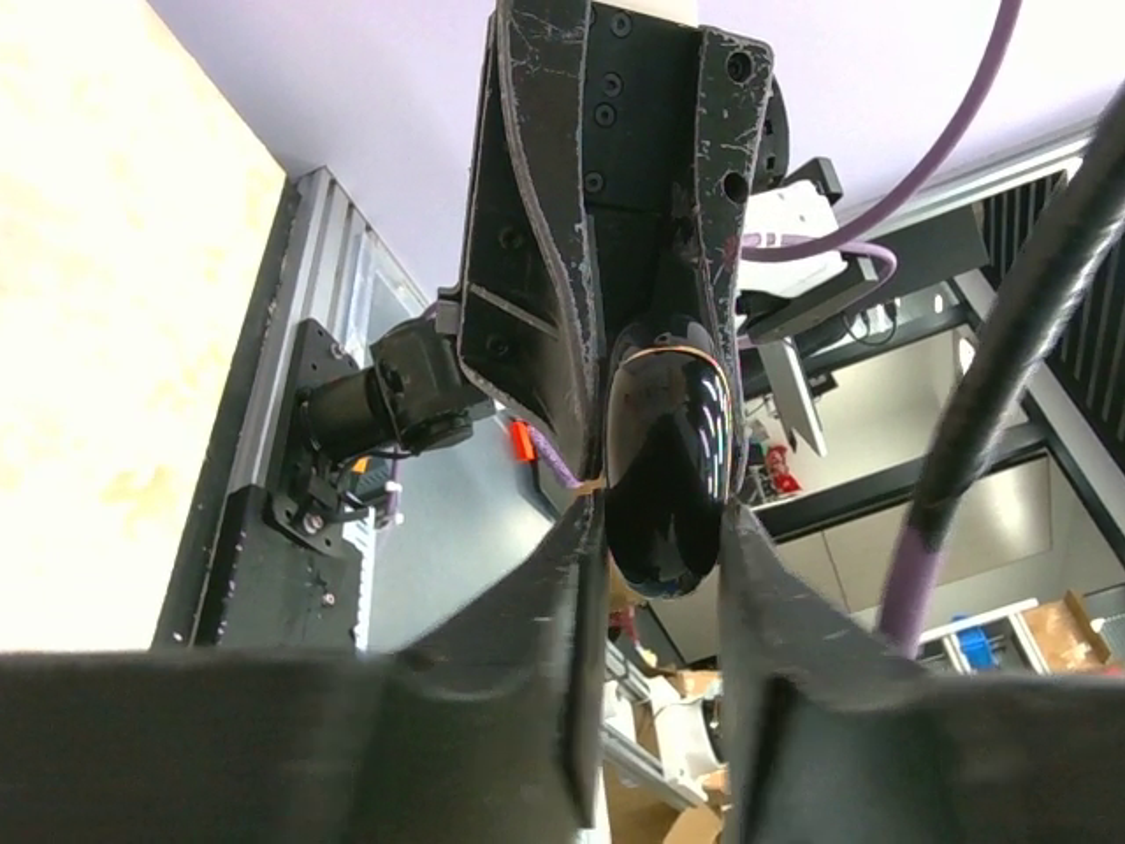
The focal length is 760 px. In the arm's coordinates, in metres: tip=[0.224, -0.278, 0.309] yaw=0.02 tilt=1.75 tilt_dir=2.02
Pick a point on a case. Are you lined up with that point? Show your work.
Case: at (661, 466)
Spot straight below the gripper: left of the picture
Gap right in the picture ≈ -0.017 m (measured in the arm's xy plane; from this camera angle, the point appears right of the landing spot)
Gap up in the picture ≈ -0.015 m
Picture right, in the arm's axes = (cos(yaw), sin(yaw)) = (cos(0.02), sin(0.02)) = (1.000, 0.020)
Picture up, in the arm's axes = (-sin(yaw), cos(yaw)) = (-0.020, 1.000)
Move = gap right × picture right + gap up × picture up = -0.017 × (1.000, 0.020) + (-0.015) × (-0.020, 1.000) = (-0.017, -0.015) m
Target = tip + move = (0.224, -0.278) + (-0.017, -0.015) = (0.207, -0.293) m
Distance to move = √((-0.017)² + (-0.015)²) = 0.023 m
Lined up (within 0.02 m)? 0.023 ≥ 0.02, so no
